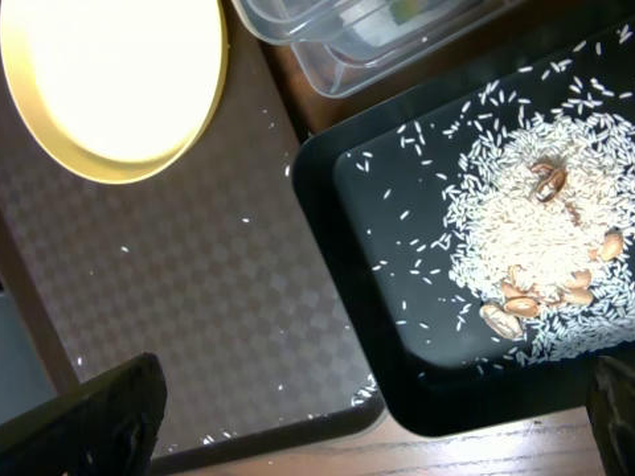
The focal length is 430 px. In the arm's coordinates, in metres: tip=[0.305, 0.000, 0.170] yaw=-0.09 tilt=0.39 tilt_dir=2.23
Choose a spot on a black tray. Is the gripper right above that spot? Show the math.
Black tray: pixel (446, 402)
Where the gripper would land: (449, 251)
Gap right in the picture: about 0.002 m
Gap up in the picture: about -0.097 m
Picture right, in the arm's axes = (cos(yaw), sin(yaw)) = (cos(-0.09), sin(-0.09)) = (0.996, -0.090)
Picture up, in the arm's axes = (-sin(yaw), cos(yaw)) = (0.090, 0.996)
Move = gap right * picture right + gap up * picture up = 0.002 * (0.996, -0.090) + (-0.097) * (0.090, 0.996) = (-0.007, -0.097) m
Goal = tip + move = (0.305, 0.000) + (-0.007, -0.097) = (0.298, -0.097) m
Length of the move = sqrt((-0.007)^2 + (-0.097)^2) = 0.097 m
Lined up (within 0.02 m)? 0.097 >= 0.02, so no
